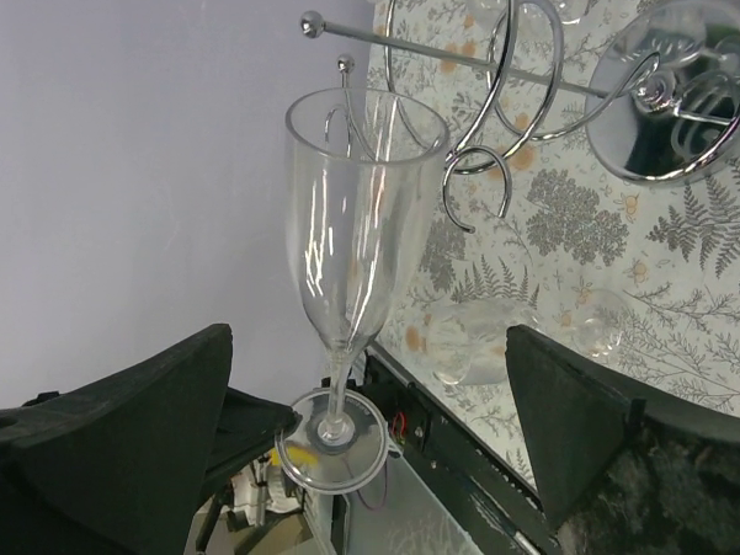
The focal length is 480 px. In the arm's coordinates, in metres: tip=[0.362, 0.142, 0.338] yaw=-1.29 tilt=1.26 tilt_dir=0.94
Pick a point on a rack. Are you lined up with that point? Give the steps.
Rack: pixel (667, 81)
Where the gripper would land if lowered vertically: right of the picture
Error right in the picture ≈ -0.090 m
Error up in the picture ≈ 0.153 m
Picture right, in the arm's axes = (cos(yaw), sin(yaw)) = (cos(-1.29), sin(-1.29)) = (0.277, -0.961)
Picture up, in the arm's axes = (-sin(yaw), cos(yaw)) = (0.961, 0.277)
Move = error right × picture right + error up × picture up = -0.090 × (0.277, -0.961) + 0.153 × (0.961, 0.277) = (0.122, 0.129) m
Goal = tip + move = (0.362, 0.142) + (0.122, 0.129) = (0.484, 0.271) m
Distance to move = √(0.122² + 0.129²) = 0.178 m
Lined up (within 0.02 m)? 0.178 ≥ 0.02, so no
